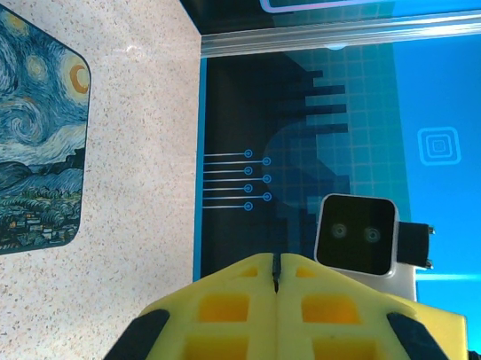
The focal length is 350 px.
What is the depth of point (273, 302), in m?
0.066
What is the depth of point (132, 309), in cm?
42.0
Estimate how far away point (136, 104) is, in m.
0.457
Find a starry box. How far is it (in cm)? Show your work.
Location: (33, 130)
Opposite edges: (39, 29), (39, 248)
Size in the image = 248 - 29 = 219 px
Real size ≈ 12.8 cm
Depth = focal length · real size / size in the image = 350 · 12.8 / 219 = 20.5 cm
